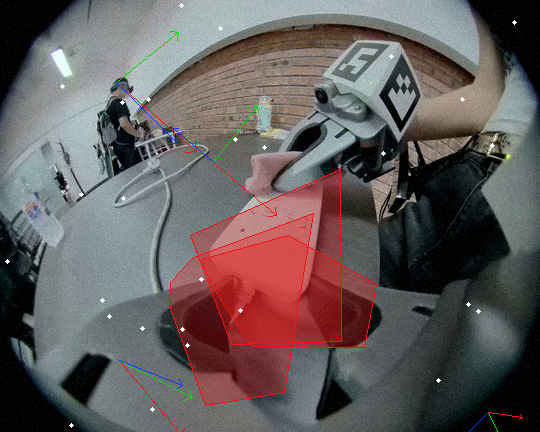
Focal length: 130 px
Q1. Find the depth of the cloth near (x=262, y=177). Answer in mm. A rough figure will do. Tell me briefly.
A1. The depth is 138mm.

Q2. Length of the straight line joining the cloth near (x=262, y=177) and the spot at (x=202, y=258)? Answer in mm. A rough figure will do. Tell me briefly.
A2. Roughly 110mm in a straight line.

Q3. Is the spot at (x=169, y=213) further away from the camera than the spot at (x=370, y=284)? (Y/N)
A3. Y.

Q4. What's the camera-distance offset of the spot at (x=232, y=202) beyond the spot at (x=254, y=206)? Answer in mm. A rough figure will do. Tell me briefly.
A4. The spot at (x=232, y=202) is farther by 53mm.

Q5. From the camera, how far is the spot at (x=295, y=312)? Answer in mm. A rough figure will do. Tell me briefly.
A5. Somewhere near 90mm.

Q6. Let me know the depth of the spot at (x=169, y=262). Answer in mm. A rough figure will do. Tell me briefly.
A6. 115mm or so.

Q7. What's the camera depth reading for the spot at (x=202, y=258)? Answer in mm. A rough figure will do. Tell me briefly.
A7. About 123mm.

